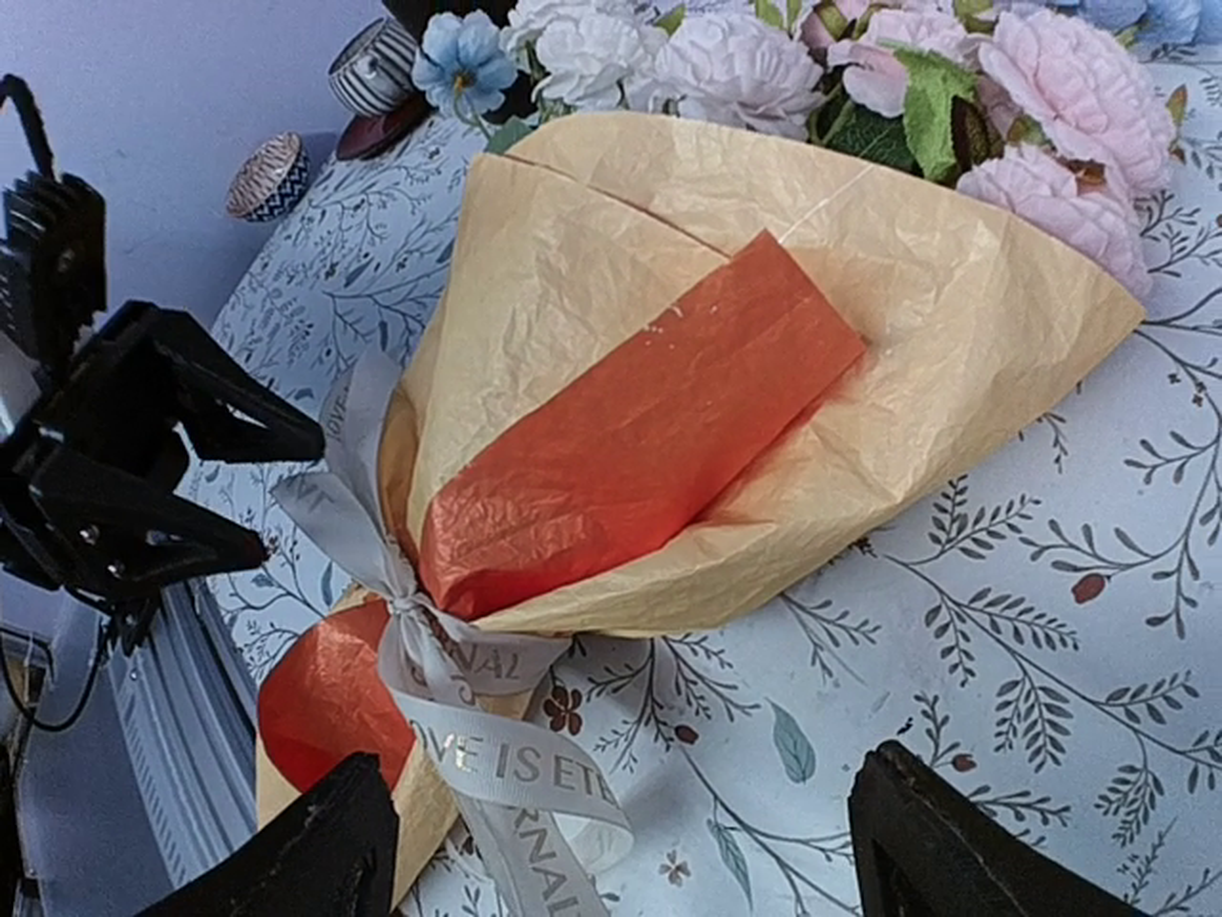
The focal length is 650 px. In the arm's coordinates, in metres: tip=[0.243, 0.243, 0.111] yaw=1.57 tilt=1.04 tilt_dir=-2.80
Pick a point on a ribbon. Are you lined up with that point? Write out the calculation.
Ribbon: at (520, 782)
Going straight down, the gripper lands at: (796, 775)
Offset right in the image ≈ -0.055 m
Offset up in the image ≈ 0.001 m
Image right, in the arm's axes = (cos(yaw), sin(yaw)) = (cos(1.57), sin(1.57)) = (0.001, 1.000)
Image up, in the arm's axes = (-sin(yaw), cos(yaw)) = (-1.000, 0.001)
Move = offset right · image right + offset up · image up = -0.055 · (0.001, 1.000) + 0.001 · (-1.000, 0.001) = (-0.001, -0.055) m
Target = tip + move = (0.243, 0.243) + (-0.001, -0.055) = (0.242, 0.188) m
Length of the move = √((-0.001)² + (-0.055)²) = 0.055 m
Lined up (within 0.02 m)? 0.055 ≥ 0.02, so no
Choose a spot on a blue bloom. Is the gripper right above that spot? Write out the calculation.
Blue bloom: at (464, 75)
Going straight down, the gripper lands at: (796, 775)
Offset right in the image ≈ -0.104 m
Offset up in the image ≈ 0.348 m
Image right, in the arm's axes = (cos(yaw), sin(yaw)) = (cos(1.57), sin(1.57)) = (0.001, 1.000)
Image up, in the arm's axes = (-sin(yaw), cos(yaw)) = (-1.000, 0.001)
Move = offset right · image right + offset up · image up = -0.104 · (0.001, 1.000) + 0.348 · (-1.000, 0.001) = (-0.348, -0.104) m
Target = tip + move = (0.243, 0.243) + (-0.348, -0.104) = (-0.105, 0.139) m
Length of the move = √((-0.348)² + (-0.104)²) = 0.363 m
Lined up (within 0.02 m)? 0.363 ≥ 0.02, so no
